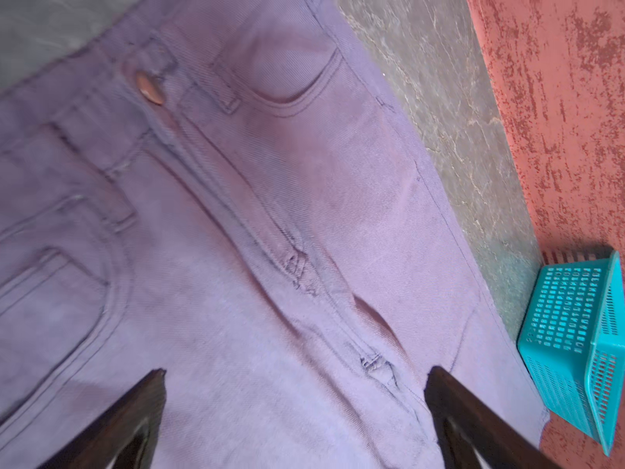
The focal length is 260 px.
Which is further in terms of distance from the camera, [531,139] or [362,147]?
[531,139]

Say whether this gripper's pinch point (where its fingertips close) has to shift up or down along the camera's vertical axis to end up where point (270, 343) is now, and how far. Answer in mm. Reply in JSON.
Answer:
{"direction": "down", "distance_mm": 31}

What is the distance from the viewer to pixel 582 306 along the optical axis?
50.0 centimetres

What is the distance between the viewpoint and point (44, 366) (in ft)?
0.42

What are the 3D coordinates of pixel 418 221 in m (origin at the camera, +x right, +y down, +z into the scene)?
(0.125, -0.014, 0.324)

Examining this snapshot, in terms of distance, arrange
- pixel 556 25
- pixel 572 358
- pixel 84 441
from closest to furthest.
1. pixel 84 441
2. pixel 556 25
3. pixel 572 358

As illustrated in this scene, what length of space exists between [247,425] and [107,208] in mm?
173

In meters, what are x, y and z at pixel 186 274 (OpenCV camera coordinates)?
(-0.083, 0.024, 0.168)

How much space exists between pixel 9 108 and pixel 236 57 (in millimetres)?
127

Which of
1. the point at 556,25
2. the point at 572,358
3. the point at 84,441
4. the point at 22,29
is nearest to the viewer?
the point at 84,441

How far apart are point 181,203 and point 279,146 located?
0.09 metres

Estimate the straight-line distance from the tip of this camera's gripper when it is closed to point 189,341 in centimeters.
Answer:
10.8

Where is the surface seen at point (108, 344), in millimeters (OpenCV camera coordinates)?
(-117, 59, 144)

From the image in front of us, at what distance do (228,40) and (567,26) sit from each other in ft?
1.47

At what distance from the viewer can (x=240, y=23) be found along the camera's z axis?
0.597 feet

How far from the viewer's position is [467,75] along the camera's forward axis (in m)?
0.38

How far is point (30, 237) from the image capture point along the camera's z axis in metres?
0.12

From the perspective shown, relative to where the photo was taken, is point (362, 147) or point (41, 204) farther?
point (362, 147)

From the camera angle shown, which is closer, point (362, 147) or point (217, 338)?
point (217, 338)

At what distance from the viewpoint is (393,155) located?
0.29 meters

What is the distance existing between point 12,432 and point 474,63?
56.6 centimetres

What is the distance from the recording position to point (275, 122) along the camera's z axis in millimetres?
202

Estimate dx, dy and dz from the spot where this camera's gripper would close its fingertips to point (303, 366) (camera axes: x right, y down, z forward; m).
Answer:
(-0.002, 0.056, 0.133)

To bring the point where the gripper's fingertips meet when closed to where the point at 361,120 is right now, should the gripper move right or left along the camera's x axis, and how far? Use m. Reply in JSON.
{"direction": "right", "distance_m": 0.053}

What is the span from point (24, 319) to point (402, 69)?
14.30 inches

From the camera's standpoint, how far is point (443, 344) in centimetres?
37.5

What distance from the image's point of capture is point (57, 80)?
126 mm
